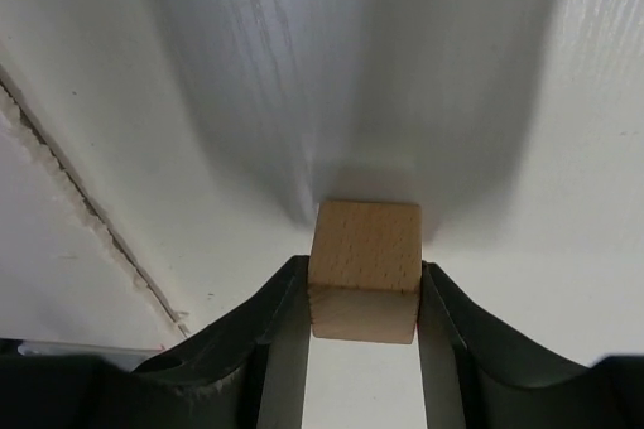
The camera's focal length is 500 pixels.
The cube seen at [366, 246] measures 29 mm across.
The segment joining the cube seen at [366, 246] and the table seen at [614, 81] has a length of 70 mm.
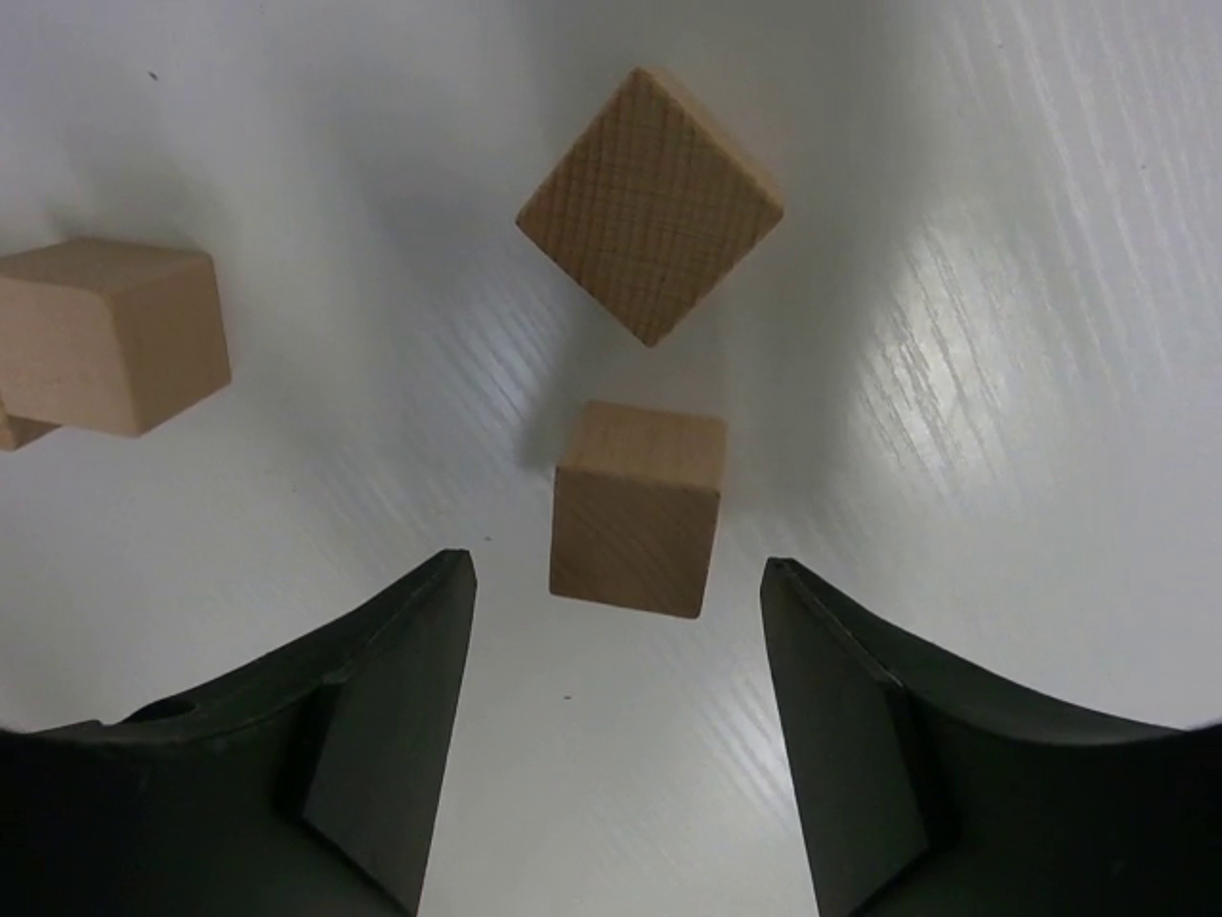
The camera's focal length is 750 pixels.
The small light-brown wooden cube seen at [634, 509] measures 30 mm across.
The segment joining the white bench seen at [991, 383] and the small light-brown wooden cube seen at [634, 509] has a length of 74 mm.
